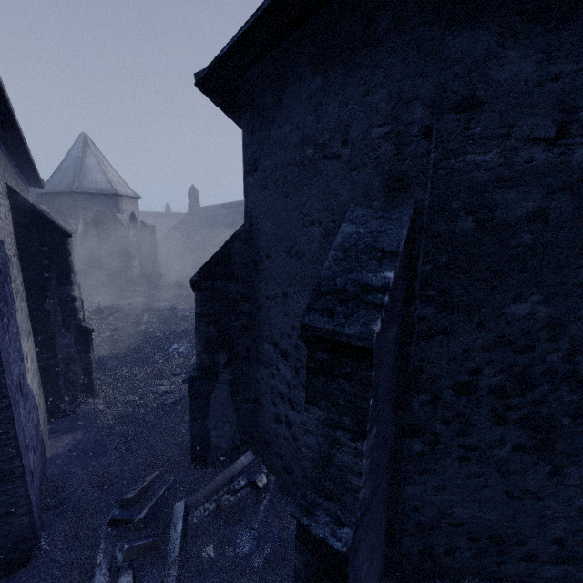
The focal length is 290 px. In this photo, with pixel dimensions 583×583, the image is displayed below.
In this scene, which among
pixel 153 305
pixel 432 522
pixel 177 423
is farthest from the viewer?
pixel 153 305

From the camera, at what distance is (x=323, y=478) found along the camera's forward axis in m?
2.79

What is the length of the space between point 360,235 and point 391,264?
0.54 metres

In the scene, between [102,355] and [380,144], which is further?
[102,355]

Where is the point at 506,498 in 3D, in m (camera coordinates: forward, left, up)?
(3.58, -2.64, -2.54)

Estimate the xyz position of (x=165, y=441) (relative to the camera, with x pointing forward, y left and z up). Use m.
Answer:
(6.55, 2.84, -3.37)

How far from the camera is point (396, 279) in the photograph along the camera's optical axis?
8.87 feet

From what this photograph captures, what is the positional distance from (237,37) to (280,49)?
69cm

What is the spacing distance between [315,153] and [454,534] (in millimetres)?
5144

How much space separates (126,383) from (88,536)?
4.84 m

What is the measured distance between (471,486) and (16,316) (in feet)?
25.2

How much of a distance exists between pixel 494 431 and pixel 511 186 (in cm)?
273

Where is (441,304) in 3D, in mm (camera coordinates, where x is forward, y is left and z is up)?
(3141, -1614, -142)

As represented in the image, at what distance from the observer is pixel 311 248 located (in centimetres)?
393

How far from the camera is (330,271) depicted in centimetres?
284

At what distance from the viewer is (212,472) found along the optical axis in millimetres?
5719

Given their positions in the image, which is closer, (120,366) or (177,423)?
(177,423)

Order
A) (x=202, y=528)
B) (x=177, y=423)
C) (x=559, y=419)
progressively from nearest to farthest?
(x=559, y=419) < (x=202, y=528) < (x=177, y=423)

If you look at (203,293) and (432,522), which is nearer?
(432,522)

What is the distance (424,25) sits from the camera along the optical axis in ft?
8.68

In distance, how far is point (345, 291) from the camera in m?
2.62

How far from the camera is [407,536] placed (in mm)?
3756

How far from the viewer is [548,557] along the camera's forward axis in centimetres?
372
